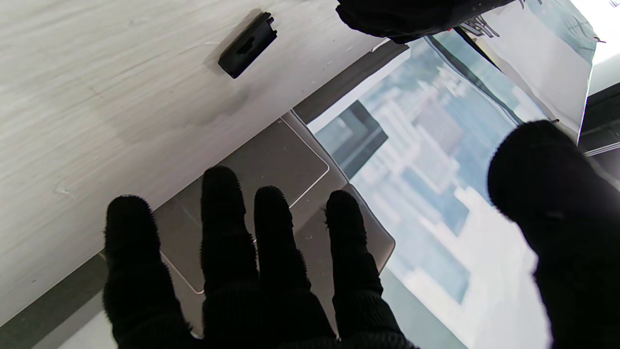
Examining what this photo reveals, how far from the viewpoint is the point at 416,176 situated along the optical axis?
66.6cm

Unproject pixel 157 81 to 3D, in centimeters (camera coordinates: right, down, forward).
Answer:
(-10.4, -6.6, 18.5)

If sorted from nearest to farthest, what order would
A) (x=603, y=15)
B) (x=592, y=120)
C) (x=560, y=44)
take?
(x=560, y=44) < (x=603, y=15) < (x=592, y=120)

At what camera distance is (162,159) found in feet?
0.953

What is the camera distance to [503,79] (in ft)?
3.229

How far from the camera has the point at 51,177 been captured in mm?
179

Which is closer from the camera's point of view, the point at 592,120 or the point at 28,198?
the point at 28,198

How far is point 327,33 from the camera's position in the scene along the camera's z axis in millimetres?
366

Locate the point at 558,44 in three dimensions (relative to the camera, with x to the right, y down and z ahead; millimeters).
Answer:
(1755, -908, 1801)

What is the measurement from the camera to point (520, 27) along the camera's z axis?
162.5 centimetres

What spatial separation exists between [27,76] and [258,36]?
0.519ft

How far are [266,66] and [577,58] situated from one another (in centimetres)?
265.8

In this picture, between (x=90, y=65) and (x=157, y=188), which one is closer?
(x=90, y=65)

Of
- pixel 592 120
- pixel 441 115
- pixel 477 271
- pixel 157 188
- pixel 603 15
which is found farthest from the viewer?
pixel 592 120

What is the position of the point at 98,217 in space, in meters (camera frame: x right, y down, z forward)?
(-0.223, 0.045, 0.281)

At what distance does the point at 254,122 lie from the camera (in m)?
0.441

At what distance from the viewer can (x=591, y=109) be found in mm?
3634

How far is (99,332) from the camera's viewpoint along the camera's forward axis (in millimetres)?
367

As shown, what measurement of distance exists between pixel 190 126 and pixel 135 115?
81 millimetres

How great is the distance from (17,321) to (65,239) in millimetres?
185

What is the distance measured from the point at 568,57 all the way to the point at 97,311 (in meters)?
2.771

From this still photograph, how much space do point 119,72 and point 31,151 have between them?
68 millimetres

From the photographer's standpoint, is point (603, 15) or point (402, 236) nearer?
point (402, 236)
